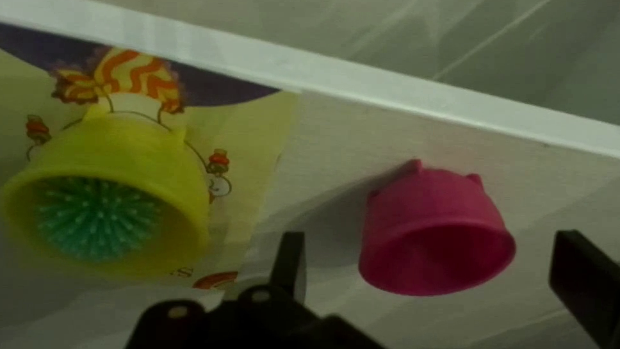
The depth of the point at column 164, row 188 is 13.7 cm.
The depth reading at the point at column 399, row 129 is 16.5 cm.
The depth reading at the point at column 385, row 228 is 16.7 cm.
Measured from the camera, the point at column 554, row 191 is 19.6 cm away.
